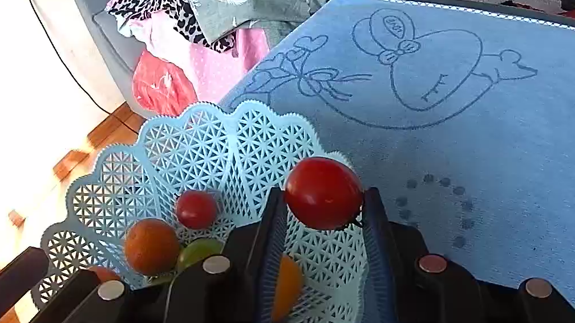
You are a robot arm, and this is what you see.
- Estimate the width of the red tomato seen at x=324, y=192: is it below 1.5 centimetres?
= no
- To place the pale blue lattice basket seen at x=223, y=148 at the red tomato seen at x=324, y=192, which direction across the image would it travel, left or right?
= right
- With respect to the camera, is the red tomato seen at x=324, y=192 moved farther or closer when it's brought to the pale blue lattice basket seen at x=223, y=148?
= farther
